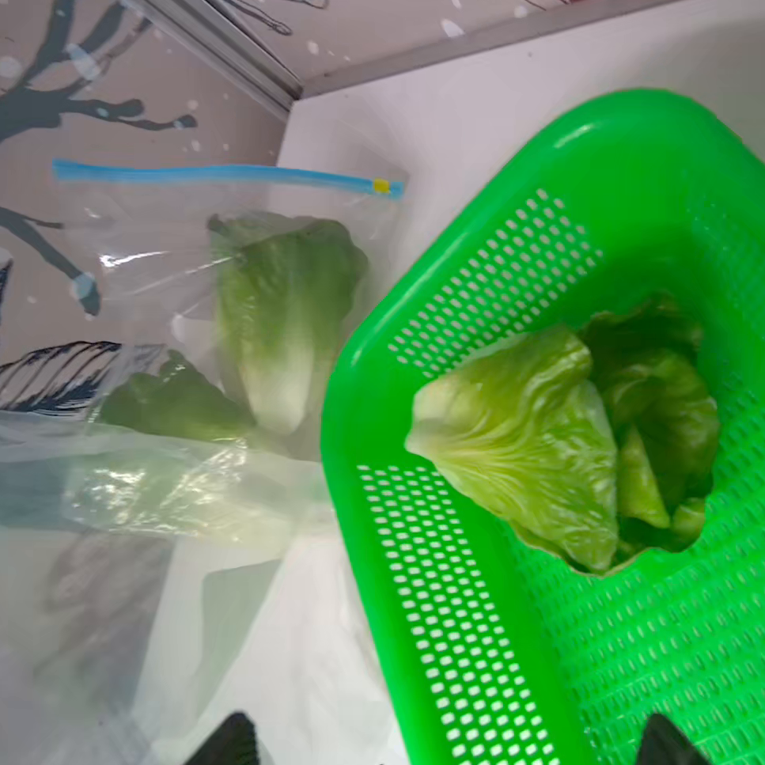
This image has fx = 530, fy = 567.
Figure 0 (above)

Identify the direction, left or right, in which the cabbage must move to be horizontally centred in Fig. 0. Left.
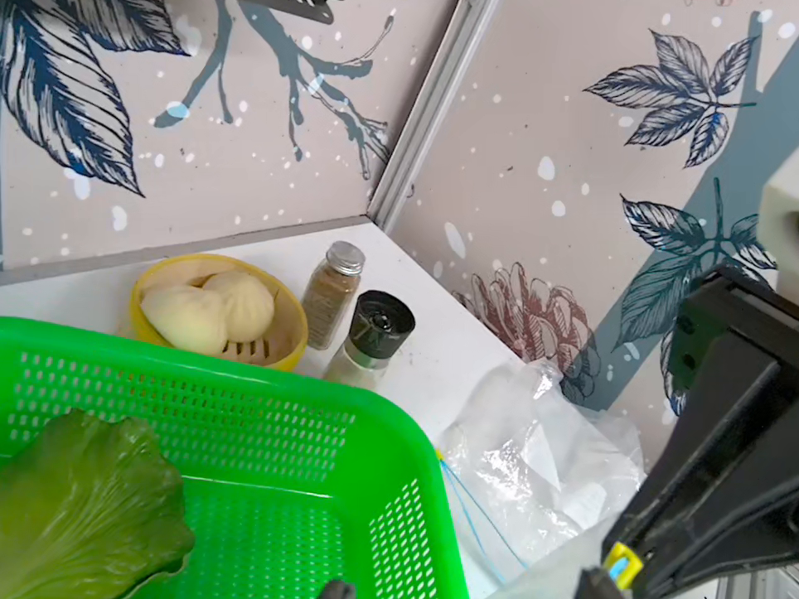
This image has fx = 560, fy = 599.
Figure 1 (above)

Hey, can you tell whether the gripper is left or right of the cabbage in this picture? Right.
